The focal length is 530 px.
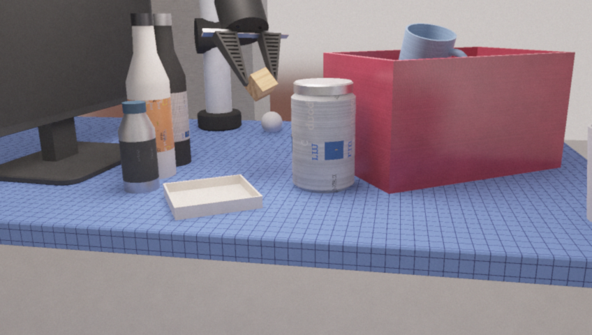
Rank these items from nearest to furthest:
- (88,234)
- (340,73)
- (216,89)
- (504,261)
(504,261), (88,234), (340,73), (216,89)

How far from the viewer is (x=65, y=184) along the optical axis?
0.738 metres

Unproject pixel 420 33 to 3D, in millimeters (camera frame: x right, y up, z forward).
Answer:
(186, 200, 786)

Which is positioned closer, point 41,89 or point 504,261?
point 504,261

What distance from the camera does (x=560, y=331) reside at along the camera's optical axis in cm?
200.3

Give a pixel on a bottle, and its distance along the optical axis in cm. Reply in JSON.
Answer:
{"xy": [152, 89], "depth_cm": 72.9}

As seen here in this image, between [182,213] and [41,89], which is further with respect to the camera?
[41,89]

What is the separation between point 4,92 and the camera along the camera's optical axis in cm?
70.9

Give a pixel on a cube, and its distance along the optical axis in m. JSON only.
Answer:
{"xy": [260, 84], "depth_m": 0.703}

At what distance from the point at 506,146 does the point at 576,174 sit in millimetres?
115

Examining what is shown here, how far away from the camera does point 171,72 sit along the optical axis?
2.597ft

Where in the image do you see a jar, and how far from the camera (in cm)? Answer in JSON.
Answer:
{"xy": [323, 135], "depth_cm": 66.5}

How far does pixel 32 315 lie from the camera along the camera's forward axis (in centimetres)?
216.0

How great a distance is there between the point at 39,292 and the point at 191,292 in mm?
681

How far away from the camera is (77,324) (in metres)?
2.096

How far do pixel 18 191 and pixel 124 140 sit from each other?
172 mm

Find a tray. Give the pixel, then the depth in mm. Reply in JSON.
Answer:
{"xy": [210, 194], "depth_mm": 685}

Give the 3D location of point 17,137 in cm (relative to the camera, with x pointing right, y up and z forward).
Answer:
(-55.7, 5.9, 105.3)

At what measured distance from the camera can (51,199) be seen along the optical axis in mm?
684

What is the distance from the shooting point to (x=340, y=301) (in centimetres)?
223.9

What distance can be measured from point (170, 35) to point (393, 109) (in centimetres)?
36.2
